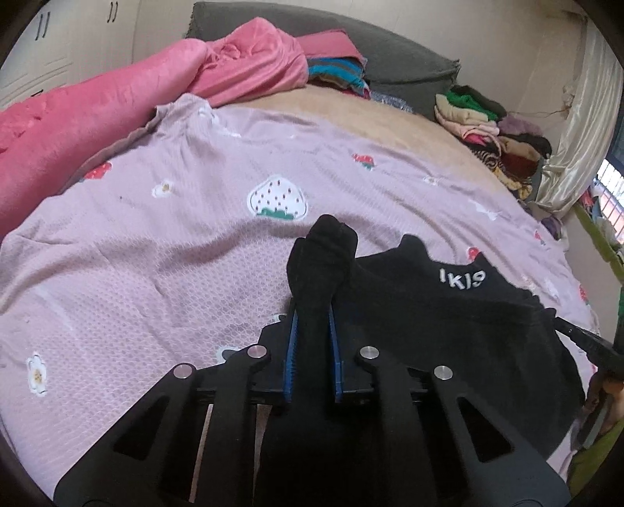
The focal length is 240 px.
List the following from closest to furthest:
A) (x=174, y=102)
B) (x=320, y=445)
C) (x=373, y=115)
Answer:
(x=320, y=445) → (x=174, y=102) → (x=373, y=115)

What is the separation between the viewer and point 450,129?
4.324ft

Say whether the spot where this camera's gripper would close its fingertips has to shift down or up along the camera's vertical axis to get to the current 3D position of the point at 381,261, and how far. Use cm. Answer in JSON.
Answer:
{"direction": "up", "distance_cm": 2.3}

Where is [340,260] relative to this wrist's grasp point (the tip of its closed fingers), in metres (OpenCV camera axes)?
(0.018, -0.027, 0.016)

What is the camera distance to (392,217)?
0.288 m

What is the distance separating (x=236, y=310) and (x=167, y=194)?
170mm

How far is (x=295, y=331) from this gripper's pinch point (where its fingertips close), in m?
0.034

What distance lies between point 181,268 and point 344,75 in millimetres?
1440

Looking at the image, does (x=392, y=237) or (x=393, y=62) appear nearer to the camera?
(x=392, y=237)

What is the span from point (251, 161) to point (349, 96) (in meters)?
1.147

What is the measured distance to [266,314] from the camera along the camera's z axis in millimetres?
160

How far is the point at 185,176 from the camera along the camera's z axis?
10.25 inches

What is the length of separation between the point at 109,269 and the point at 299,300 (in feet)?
0.502

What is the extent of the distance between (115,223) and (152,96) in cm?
29.8

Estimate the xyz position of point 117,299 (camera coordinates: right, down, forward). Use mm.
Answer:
(-138, 37, 128)

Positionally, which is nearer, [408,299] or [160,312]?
[160,312]

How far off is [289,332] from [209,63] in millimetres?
848

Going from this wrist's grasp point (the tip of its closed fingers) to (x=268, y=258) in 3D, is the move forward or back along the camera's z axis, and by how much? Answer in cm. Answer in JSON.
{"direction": "forward", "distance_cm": 5.9}

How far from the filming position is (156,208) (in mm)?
212

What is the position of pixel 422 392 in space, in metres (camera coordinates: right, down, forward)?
(0.036, 0.046, 0.061)

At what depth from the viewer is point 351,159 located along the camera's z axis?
0.381 m

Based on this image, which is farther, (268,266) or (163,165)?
(163,165)

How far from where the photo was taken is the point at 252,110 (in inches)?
17.03

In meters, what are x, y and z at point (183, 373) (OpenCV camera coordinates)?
(-0.043, 0.042, 0.064)

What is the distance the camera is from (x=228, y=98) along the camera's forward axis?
21.68 inches

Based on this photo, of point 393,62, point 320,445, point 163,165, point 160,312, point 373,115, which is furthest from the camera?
point 393,62

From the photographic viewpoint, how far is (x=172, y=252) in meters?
0.149
